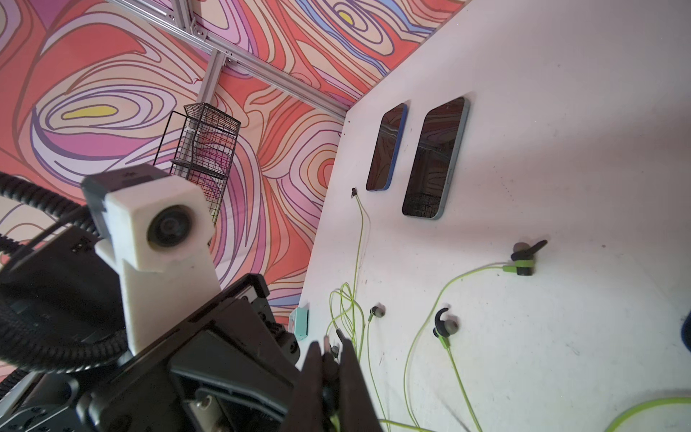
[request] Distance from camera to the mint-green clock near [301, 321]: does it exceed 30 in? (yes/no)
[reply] no
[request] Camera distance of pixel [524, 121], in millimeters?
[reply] 235 mm
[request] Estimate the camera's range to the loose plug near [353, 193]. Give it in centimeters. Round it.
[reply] 54 cm
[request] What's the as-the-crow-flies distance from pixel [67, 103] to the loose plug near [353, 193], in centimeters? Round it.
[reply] 67 cm
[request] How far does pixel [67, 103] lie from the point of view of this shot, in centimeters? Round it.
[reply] 54 cm
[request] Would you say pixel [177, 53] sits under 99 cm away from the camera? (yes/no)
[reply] yes
